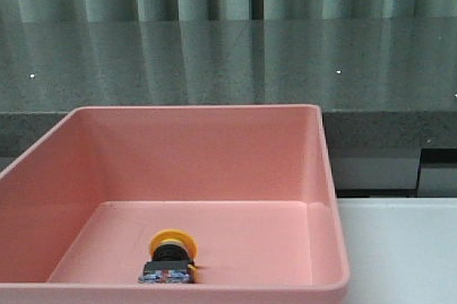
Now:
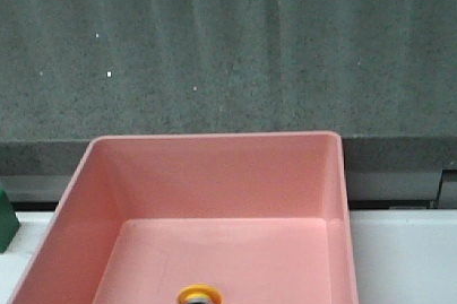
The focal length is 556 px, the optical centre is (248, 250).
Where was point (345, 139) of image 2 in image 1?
[325, 113]
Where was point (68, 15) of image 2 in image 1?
[64, 46]
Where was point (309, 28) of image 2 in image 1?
[291, 54]
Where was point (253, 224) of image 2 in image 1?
[233, 205]
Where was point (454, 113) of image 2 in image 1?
[429, 98]
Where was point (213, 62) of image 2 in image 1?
[199, 71]
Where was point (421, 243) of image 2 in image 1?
[402, 220]
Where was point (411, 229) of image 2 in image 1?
[391, 210]
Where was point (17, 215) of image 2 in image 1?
out of view
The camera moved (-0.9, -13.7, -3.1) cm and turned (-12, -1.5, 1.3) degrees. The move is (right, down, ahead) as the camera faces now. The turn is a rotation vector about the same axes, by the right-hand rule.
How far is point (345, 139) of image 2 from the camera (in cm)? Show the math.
Same point in image 1: (325, 113)
Lens distortion: small
With the camera's turn undone = (325, 113) rotated by (12, 1.5, -1.3) degrees = (342, -22)
Parallax in y = -22 - 139 = -161 px
Pixels from centre = -22 - 250 = -272 px
Depth = (focal length * move down - pixels from centre * move ahead) / parallax = (556 * (-13.7) - (-272) * (-3.1)) / (-161) = (-7617.2 - 843.2) / (-161) = -8460.4 / (-161) = 52.5 cm
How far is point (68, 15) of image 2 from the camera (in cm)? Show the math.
Same point in image 1: (64, 46)
Lens distortion: small
With the camera's turn undone = (64, 46) rotated by (12, 1.5, -1.3) degrees = (55, -92)
Parallax in y = -92 - 15 = -107 px
Pixels from centre = -92 - 250 = -342 px
Depth = (focal length * move down - pixels from centre * move ahead) / parallax = (556 * (-13.7) - (-342) * (-3.1)) / (-107) = (-7617.2 - 1060.2) / (-107) = -8677.4 / (-107) = 81.1 cm
